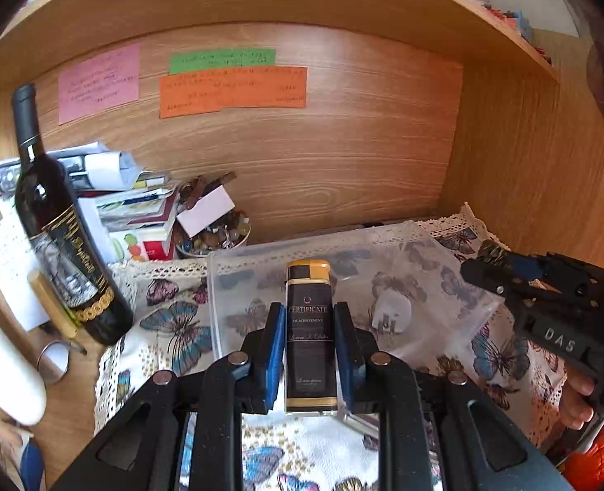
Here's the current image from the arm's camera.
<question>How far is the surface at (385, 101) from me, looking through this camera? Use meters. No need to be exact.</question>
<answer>0.35 m from the camera.</answer>
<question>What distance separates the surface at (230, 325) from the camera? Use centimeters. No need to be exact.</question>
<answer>About 25 cm.</answer>
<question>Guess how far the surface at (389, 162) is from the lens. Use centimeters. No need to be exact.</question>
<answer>That's 41 cm.</answer>
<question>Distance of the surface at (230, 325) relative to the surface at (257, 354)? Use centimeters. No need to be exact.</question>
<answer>That's roughly 19 cm.</answer>
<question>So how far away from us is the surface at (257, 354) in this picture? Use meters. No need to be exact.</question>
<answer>The camera is 0.08 m from the surface at (257, 354).</answer>
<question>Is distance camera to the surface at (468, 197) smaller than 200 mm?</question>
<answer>no</answer>
